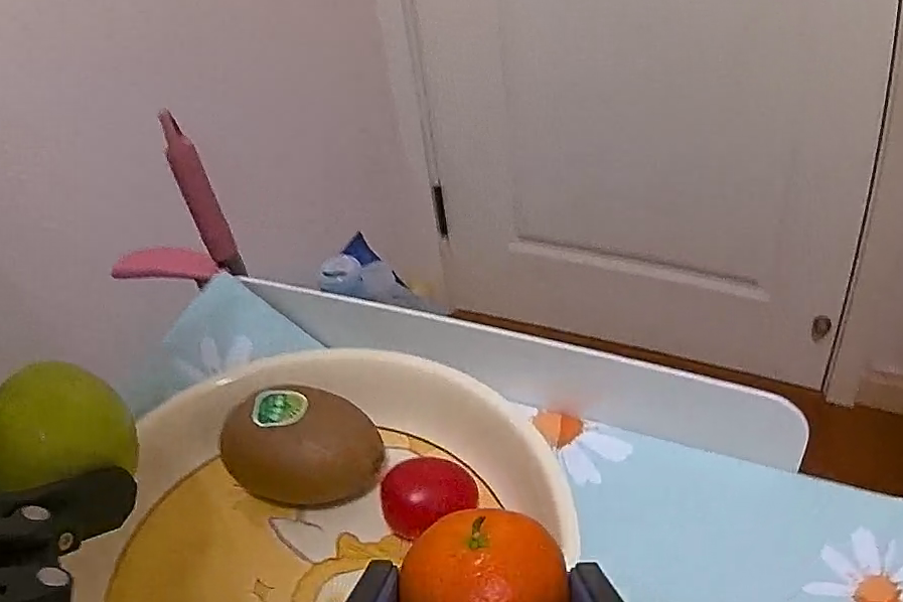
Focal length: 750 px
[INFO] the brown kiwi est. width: 46mm
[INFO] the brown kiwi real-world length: 65mm
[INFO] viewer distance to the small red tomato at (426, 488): 265mm
